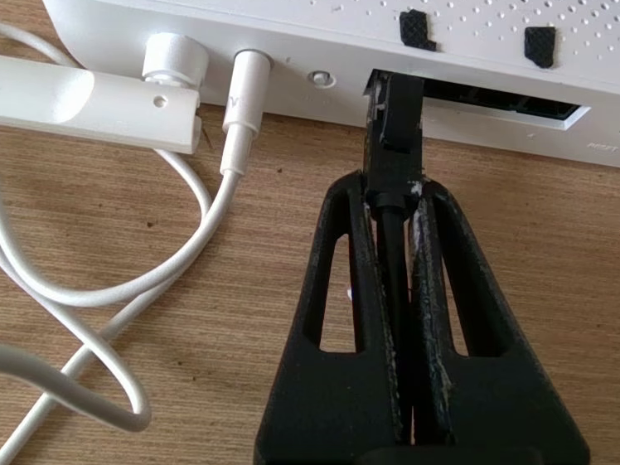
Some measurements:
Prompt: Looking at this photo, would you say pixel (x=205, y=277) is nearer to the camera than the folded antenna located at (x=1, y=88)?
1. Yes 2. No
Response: 2.

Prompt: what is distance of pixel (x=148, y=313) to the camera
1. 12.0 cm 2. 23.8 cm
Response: 1.

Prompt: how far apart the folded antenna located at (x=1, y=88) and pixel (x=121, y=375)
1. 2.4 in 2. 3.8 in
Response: 1.

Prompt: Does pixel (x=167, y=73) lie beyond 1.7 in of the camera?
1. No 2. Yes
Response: 2.

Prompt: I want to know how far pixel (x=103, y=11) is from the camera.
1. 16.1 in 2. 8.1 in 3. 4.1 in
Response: 3.

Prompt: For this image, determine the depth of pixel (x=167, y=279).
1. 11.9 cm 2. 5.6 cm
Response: 1.

